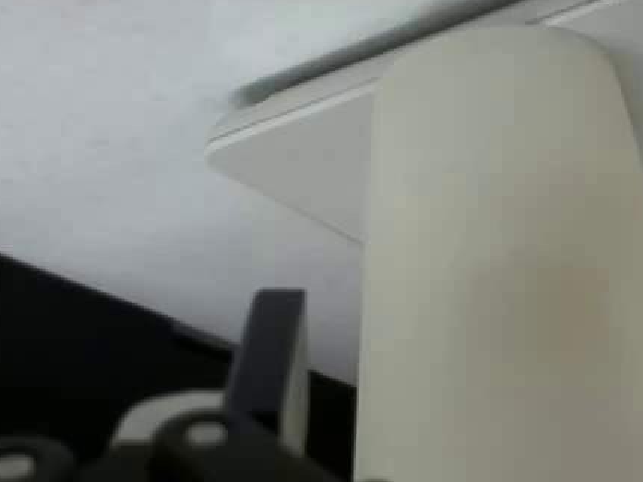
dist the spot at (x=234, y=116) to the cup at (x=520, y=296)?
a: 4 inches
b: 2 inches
a
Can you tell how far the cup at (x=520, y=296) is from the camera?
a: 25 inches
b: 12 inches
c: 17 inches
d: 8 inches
d
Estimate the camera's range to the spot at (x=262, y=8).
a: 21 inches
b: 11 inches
b
